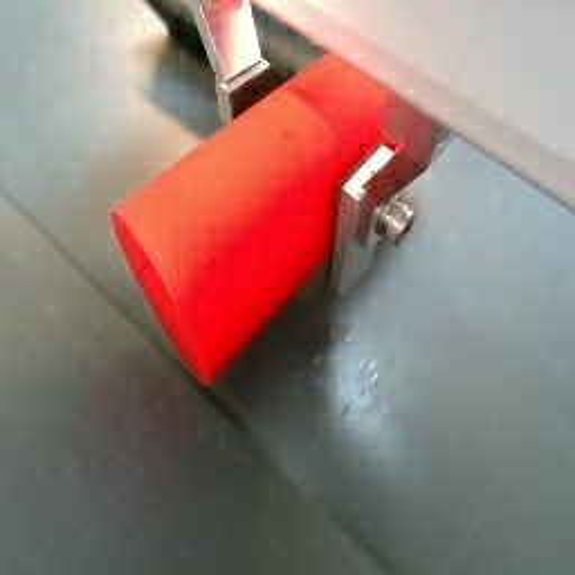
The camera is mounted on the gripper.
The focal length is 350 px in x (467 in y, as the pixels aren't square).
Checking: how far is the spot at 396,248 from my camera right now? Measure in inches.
The camera sees the spot at 396,248 at a depth of 7.1 in.
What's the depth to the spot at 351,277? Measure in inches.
Seen from the camera, the spot at 351,277 lies at a depth of 5.6 in.
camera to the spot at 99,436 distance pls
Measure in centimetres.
From the lens, the spot at 99,436 is about 9.5 cm away.
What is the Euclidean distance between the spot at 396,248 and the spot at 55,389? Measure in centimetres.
Measured in 3D, the distance from the spot at 396,248 to the spot at 55,389 is 15.3 cm.
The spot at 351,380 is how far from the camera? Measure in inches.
The range from the camera to the spot at 351,380 is 5.8 in.
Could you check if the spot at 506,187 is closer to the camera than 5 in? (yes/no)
No.
